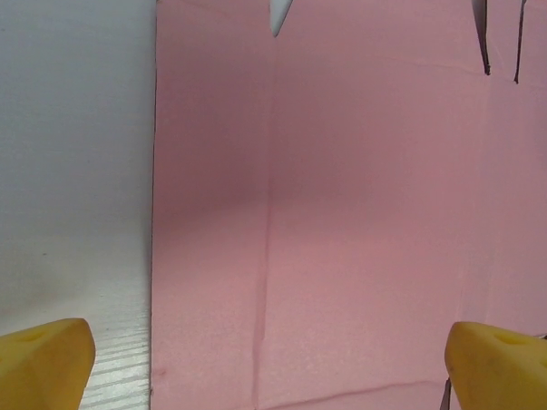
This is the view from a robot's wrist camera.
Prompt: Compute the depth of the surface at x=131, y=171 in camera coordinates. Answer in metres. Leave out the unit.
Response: 0.112

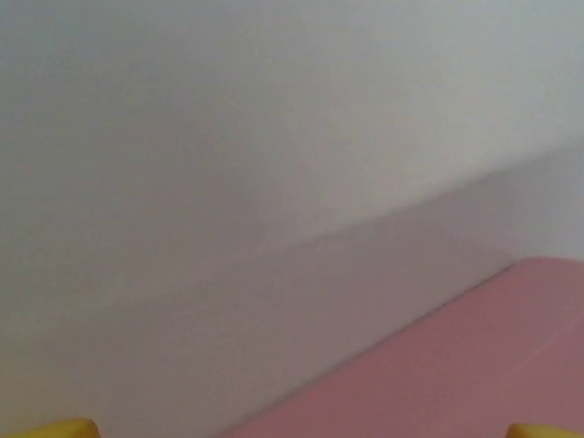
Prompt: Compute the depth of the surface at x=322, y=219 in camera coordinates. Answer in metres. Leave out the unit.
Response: 0.135

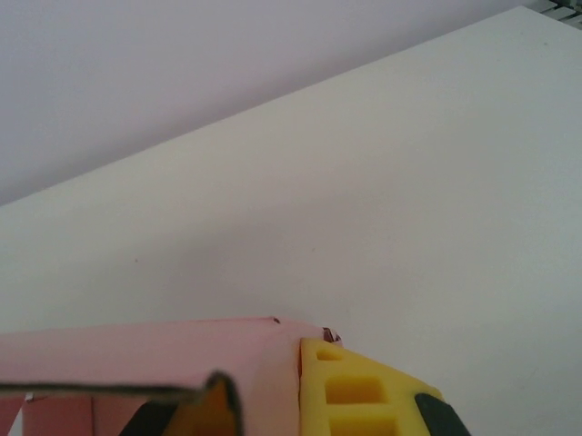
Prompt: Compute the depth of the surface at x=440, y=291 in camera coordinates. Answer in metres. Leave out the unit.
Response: 0.236

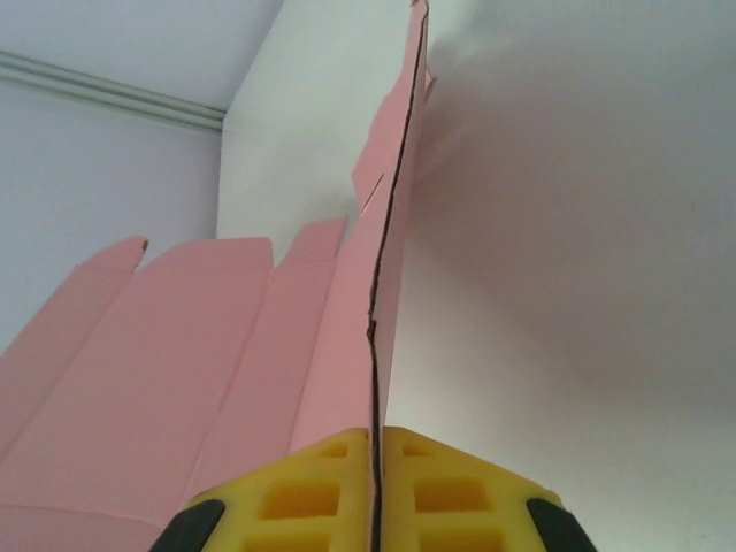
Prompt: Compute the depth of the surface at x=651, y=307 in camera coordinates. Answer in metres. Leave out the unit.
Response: 0.146

